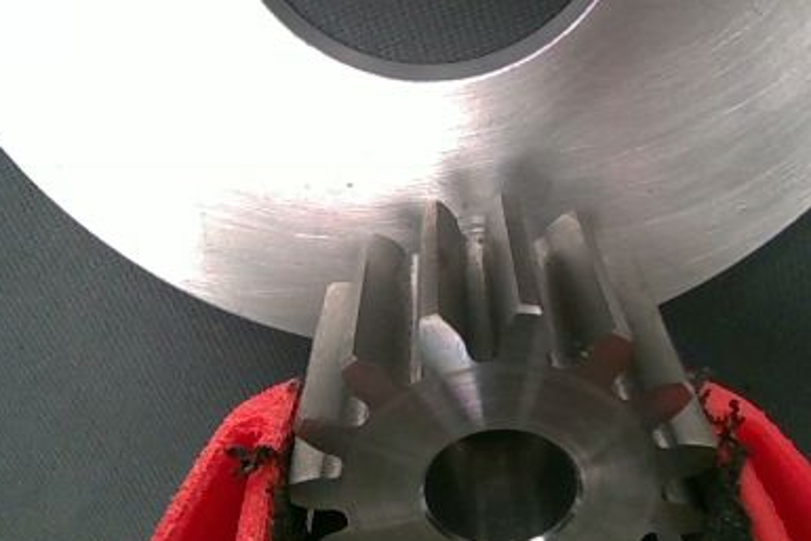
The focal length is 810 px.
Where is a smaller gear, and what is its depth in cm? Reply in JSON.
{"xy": [531, 483], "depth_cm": 8.3}
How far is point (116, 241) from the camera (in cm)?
11.5
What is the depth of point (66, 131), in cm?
10.8
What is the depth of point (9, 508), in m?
0.148
